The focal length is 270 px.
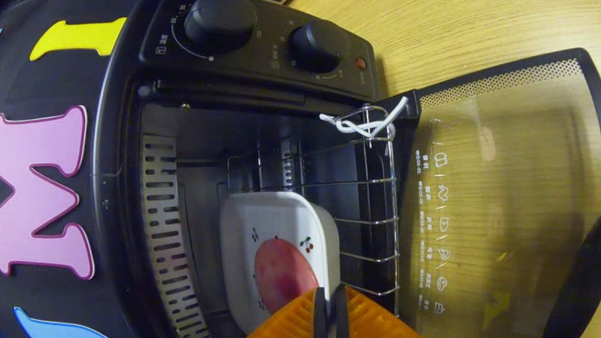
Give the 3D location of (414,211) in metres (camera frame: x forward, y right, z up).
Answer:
(0.174, 0.080, -0.035)

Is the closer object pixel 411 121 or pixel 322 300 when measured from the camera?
pixel 322 300

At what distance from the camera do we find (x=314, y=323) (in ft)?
0.33

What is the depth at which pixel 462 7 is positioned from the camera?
13.2cm

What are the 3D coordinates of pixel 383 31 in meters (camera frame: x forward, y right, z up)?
(0.198, 0.069, 0.142)

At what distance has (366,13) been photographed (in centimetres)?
21.3

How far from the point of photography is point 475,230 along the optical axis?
0.14 m

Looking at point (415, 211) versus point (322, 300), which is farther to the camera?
point (415, 211)

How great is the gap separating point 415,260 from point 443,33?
195 millimetres

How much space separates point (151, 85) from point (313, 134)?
0.393 feet

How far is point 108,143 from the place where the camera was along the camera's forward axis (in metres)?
0.09

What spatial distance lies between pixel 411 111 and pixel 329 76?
0.06 meters

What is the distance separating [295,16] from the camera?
0.14m

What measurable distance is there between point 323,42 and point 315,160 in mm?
105

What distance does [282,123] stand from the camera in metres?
0.16

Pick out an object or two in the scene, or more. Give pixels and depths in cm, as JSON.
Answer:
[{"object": "open toaster oven", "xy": [245, 44], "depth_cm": 11.3}]

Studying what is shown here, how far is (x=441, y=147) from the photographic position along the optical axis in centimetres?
15.8

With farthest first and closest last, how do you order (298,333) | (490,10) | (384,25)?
(384,25), (490,10), (298,333)
